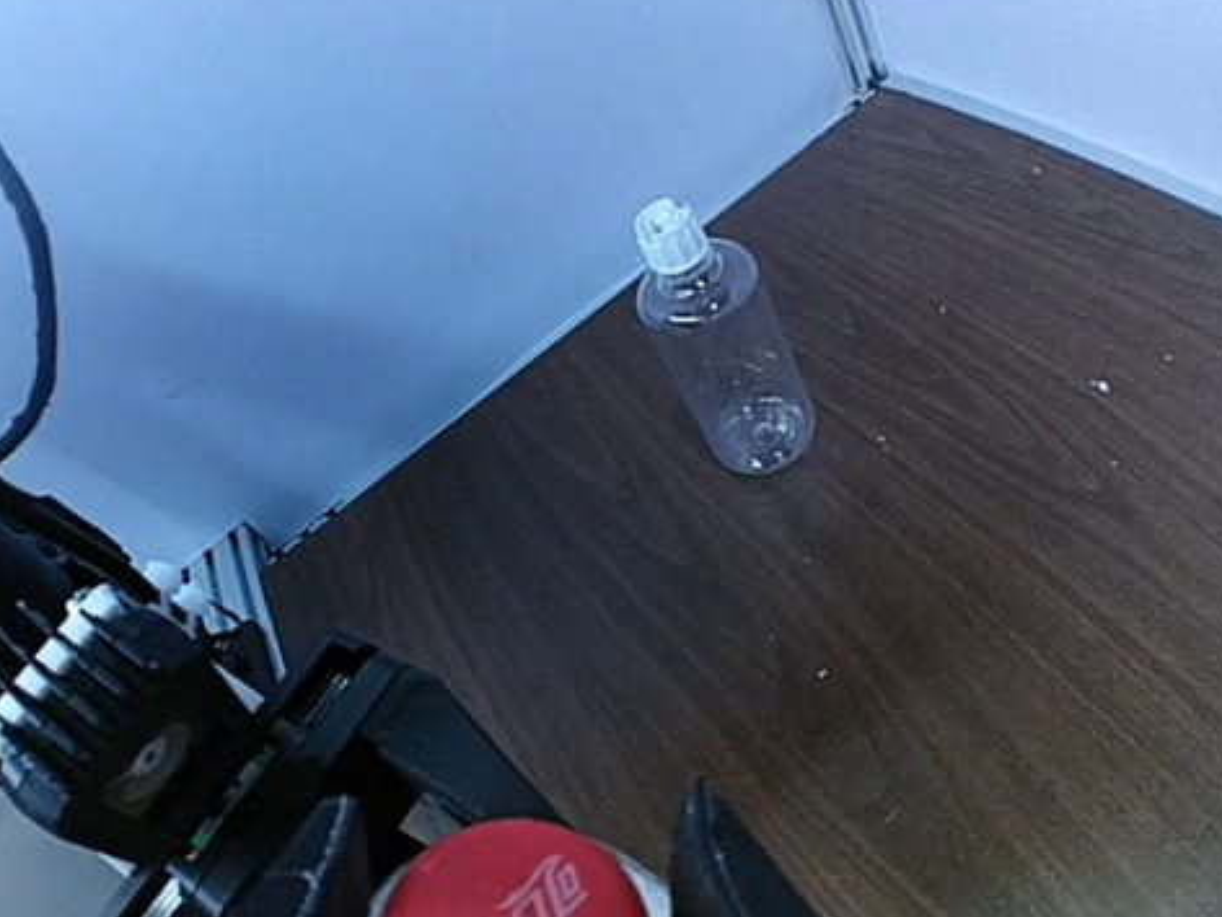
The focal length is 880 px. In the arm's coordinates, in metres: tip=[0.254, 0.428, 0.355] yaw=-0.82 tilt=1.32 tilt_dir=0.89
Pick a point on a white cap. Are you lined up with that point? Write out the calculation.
White cap: pixel (674, 242)
Spot straight below the gripper: (519, 843)
Error right in the image ≈ 0.012 m
Error up in the image ≈ 0.332 m
Image right, in the arm's axes = (cos(yaw), sin(yaw)) = (cos(-0.82), sin(-0.82)) = (0.682, -0.731)
Image up, in the arm's axes = (-sin(yaw), cos(yaw)) = (0.731, 0.682)
Move = error right · image right + error up · image up = 0.012 · (0.682, -0.731) + 0.332 · (0.731, 0.682) = (0.251, 0.218) m
New position = tip + move = (0.254, 0.428) + (0.251, 0.218) = (0.505, 0.646) m
Length of the move = √(0.251² + 0.218²) = 0.332 m
Lined up (within 0.02 m)? 0.332 ≥ 0.02, so no
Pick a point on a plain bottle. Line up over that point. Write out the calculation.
Plain bottle: pixel (702, 299)
Spot straight below the gripper: (519, 843)
Error right in the image ≈ 0.012 m
Error up in the image ≈ 0.327 m
Image right, in the arm's axes = (cos(yaw), sin(yaw)) = (cos(-0.82), sin(-0.82)) = (0.682, -0.731)
Image up, in the arm's axes = (-sin(yaw), cos(yaw)) = (0.731, 0.682)
Move = error right · image right + error up · image up = 0.012 · (0.682, -0.731) + 0.327 · (0.731, 0.682) = (0.247, 0.214) m
New position = tip + move = (0.254, 0.428) + (0.247, 0.214) = (0.501, 0.642) m
Length of the move = √(0.247² + 0.214²) = 0.327 m
Lined up to begin with (within 0.02 m)? 0.327 ≥ 0.02, so no
